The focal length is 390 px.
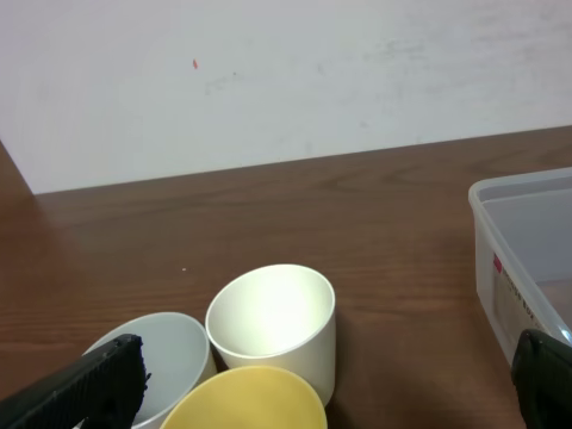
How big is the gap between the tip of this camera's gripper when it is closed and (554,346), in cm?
5.2

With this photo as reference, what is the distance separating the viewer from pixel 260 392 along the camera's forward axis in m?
0.191

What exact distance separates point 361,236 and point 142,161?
406 millimetres

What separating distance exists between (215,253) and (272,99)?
0.816ft

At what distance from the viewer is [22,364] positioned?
0.356 metres

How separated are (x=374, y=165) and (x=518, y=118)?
8.75 inches

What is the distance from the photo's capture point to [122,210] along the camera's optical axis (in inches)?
22.99

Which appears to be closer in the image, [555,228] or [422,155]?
[555,228]

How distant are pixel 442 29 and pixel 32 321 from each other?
57.9cm

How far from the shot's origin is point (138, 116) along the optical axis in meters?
0.608

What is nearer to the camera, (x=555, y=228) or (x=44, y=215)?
(x=555, y=228)

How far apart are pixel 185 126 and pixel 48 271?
0.269m

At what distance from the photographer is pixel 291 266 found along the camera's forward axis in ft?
0.835

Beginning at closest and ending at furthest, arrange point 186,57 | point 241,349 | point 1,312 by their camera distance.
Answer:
point 241,349 → point 1,312 → point 186,57

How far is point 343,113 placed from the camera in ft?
1.839

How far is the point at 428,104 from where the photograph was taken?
539 millimetres

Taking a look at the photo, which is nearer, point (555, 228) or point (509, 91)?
point (555, 228)

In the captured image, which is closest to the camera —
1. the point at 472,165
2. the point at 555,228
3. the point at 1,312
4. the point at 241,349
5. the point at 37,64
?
the point at 241,349

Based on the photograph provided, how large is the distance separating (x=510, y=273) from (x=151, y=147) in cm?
56.5

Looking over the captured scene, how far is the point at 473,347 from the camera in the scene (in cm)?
27.2

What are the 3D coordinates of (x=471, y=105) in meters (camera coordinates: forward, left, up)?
(0.532, -0.266, 0.157)

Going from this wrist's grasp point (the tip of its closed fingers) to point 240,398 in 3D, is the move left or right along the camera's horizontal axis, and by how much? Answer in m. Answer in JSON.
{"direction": "left", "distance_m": 0.030}

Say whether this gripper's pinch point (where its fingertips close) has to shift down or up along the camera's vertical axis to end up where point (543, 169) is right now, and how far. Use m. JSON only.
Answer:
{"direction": "up", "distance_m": 0.090}

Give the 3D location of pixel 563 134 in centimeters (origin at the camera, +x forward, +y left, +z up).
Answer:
(52.7, -40.5, 11.8)

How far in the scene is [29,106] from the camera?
0.625m

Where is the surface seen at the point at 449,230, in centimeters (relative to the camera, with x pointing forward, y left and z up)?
(39.3, -17.3, -1.7)

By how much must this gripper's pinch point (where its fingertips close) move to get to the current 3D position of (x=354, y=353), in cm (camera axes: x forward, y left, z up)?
(19.6, -4.5, -7.2)
